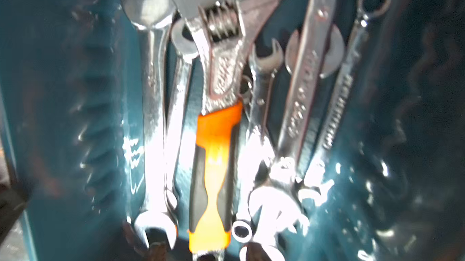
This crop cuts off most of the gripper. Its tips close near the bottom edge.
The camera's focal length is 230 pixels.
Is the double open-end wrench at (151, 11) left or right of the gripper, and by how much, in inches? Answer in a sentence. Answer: To be in line with the double open-end wrench at (151, 11), the fingertips should slide 1 in to the left.
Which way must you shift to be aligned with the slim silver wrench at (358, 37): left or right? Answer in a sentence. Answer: In the photo, the slim silver wrench at (358, 37) is found to the right of the gripper.
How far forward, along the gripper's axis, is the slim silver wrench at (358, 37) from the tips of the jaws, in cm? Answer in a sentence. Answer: The slim silver wrench at (358, 37) lies ahead of the gripper tips, along the gripper axis, by 5 cm.
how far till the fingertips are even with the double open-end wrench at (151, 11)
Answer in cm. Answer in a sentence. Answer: The forward offset of the double open-end wrench at (151, 11) from the gripper's fingertips along the gripper's axis is 7 cm.
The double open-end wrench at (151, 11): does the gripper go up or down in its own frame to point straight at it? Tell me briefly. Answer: You'd move up.
